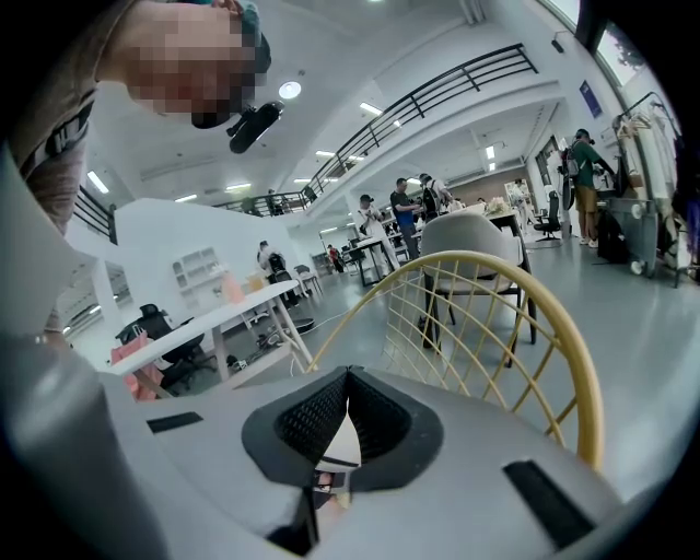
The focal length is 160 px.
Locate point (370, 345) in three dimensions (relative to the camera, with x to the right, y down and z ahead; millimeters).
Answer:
(157, 502, 1276)

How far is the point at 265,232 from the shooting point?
3.49m

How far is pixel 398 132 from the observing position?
2920mm

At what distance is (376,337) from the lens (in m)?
1.35

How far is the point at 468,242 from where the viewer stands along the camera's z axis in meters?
0.50

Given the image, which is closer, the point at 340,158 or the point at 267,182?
the point at 340,158

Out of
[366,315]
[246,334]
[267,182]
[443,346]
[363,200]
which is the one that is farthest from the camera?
[267,182]

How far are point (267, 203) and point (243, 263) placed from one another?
279.9cm

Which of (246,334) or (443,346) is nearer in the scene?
(443,346)

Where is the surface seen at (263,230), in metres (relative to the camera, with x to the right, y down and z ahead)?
(-2.038, -1.229, 3.457)

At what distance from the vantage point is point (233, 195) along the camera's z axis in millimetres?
5731

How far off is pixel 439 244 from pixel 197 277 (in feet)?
12.16

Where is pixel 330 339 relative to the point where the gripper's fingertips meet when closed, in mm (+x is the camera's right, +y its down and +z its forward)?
(-52, 113, 360)

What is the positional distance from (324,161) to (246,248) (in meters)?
5.85

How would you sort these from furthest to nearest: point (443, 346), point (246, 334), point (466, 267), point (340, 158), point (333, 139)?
1. point (333, 139)
2. point (340, 158)
3. point (246, 334)
4. point (443, 346)
5. point (466, 267)

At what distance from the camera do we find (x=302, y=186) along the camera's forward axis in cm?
757.5

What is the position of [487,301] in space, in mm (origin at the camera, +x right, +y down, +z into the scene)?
(1211, 162, 1209)

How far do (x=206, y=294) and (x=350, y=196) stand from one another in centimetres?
411.4

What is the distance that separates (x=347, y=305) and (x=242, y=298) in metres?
1.80

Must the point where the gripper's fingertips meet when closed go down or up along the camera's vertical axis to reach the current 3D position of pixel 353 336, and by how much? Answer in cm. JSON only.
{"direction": "down", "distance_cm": 44.2}

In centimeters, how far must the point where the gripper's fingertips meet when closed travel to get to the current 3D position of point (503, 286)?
86.9

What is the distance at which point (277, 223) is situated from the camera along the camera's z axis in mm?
3727

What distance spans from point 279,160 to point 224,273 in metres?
7.00

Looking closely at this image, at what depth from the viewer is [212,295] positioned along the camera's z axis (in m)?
2.63

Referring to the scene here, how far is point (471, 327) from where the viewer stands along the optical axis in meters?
1.01

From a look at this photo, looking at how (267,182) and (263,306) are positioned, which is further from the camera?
(267,182)

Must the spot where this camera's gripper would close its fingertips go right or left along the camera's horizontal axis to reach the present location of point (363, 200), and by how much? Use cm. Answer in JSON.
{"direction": "right", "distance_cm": 24.5}
